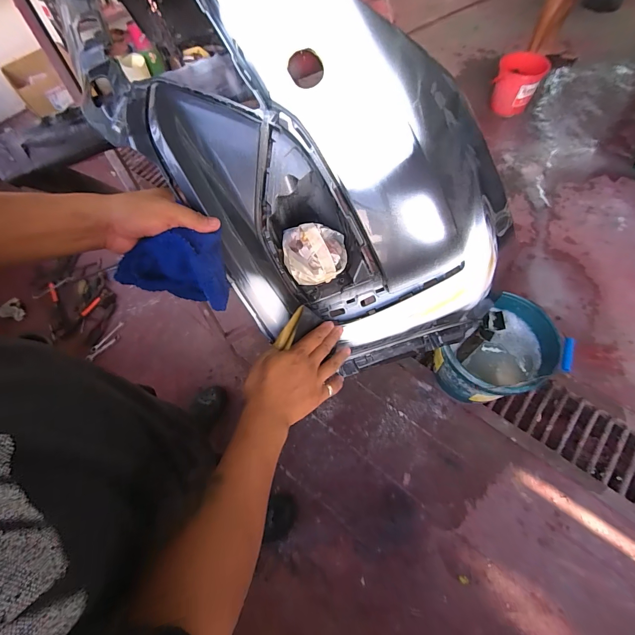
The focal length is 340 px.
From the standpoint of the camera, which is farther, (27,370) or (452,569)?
(452,569)

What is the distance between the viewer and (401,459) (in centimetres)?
115.9

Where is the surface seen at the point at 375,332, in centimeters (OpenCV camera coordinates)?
(10.0, 2.5, 58.4)

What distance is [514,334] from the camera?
1.085 m

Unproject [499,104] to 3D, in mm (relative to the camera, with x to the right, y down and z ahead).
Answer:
(1062, -1239, 1972)

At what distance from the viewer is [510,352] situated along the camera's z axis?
3.534 feet

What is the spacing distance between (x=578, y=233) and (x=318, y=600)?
1846mm

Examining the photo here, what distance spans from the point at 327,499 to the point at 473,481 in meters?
0.497

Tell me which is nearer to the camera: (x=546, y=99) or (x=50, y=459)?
(x=50, y=459)

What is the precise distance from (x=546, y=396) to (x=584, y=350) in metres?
0.296

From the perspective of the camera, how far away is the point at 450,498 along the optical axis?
3.726 feet

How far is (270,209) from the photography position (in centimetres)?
48.7

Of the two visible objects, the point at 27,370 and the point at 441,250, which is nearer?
the point at 27,370

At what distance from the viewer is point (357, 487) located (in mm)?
1147

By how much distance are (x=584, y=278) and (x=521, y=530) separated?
1086mm

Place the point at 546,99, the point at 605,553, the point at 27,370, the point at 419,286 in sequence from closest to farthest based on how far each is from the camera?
1. the point at 27,370
2. the point at 419,286
3. the point at 605,553
4. the point at 546,99

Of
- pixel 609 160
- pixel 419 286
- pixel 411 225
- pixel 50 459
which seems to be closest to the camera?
pixel 50 459

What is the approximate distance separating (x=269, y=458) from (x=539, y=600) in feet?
3.805

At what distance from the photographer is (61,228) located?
1.215ft

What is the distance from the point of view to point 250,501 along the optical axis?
0.340 m

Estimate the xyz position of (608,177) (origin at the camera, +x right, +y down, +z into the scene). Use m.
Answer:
(1.521, -0.734, 1.770)

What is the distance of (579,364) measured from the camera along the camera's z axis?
4.386 ft

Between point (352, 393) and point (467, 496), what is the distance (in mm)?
508
